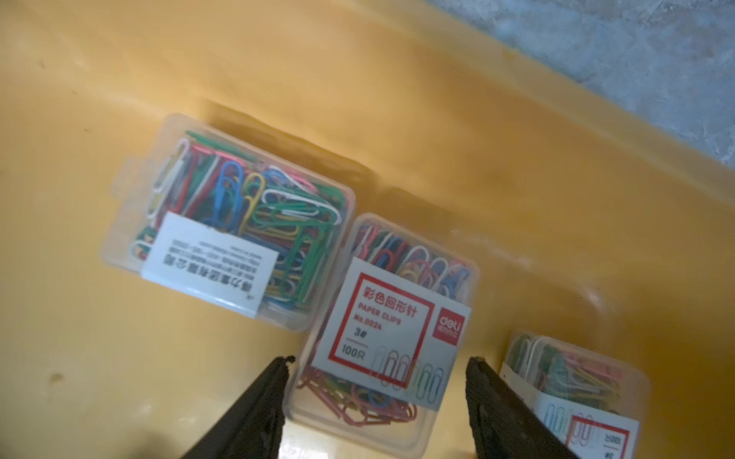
Robot, how far are your fingertips from the labelled box at (x=383, y=330), in centimeters? Round it.
Answer:
2 centimetres
